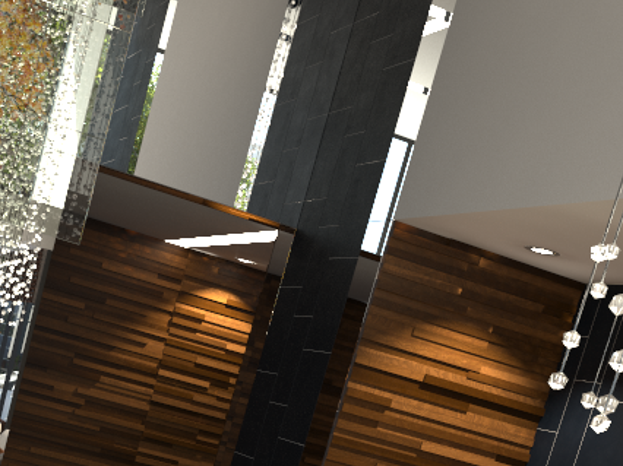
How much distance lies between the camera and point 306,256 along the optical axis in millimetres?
8405

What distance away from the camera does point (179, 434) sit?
448 inches

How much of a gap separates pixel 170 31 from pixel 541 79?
2.74 meters

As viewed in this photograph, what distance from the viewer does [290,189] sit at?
342 inches

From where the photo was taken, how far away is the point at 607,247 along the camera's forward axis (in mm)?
2953

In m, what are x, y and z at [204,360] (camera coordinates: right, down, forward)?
(-0.93, 1.08, 11.48)

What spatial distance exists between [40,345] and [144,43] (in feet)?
11.5

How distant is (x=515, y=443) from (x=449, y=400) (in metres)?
0.53

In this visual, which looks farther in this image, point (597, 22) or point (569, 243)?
point (569, 243)

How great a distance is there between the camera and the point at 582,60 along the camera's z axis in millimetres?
6245

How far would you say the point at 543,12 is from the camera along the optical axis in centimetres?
671

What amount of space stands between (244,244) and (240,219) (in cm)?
127

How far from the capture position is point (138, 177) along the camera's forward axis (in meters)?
8.30

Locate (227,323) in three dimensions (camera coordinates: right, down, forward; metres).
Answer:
(-0.73, 0.77, 11.58)

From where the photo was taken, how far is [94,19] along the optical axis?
726 centimetres

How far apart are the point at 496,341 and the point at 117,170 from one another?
8.38ft

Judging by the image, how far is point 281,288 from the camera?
862 cm

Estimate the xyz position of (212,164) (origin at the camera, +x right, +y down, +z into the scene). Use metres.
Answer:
(-0.63, -0.42, 8.47)

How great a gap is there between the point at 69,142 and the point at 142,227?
145 inches

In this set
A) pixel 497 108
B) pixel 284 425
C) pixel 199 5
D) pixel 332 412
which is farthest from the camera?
pixel 199 5

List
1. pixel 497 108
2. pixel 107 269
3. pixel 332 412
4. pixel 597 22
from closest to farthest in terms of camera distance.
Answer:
pixel 597 22 → pixel 497 108 → pixel 332 412 → pixel 107 269

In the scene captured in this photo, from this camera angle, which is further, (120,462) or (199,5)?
(120,462)

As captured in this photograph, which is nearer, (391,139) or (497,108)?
(497,108)
